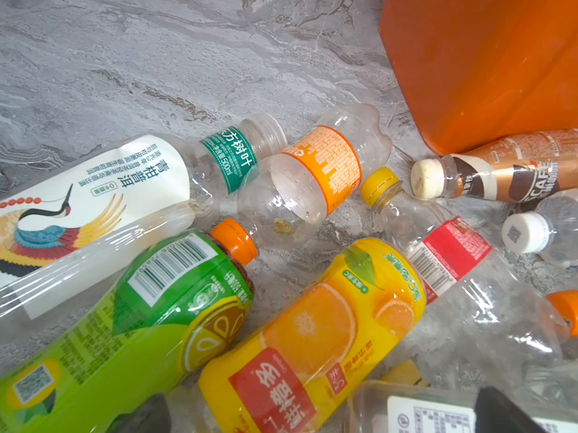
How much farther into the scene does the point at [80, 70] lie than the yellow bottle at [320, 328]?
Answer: 16.5 cm
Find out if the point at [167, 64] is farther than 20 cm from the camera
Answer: Yes
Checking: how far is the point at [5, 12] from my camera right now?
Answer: 35.1 cm
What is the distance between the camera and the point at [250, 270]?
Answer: 23.3 cm
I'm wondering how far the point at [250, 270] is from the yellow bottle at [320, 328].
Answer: 9.0 cm
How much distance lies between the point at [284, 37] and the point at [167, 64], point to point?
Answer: 13.6 cm
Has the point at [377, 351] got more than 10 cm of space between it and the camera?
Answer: Yes
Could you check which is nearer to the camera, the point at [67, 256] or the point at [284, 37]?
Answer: The point at [67, 256]
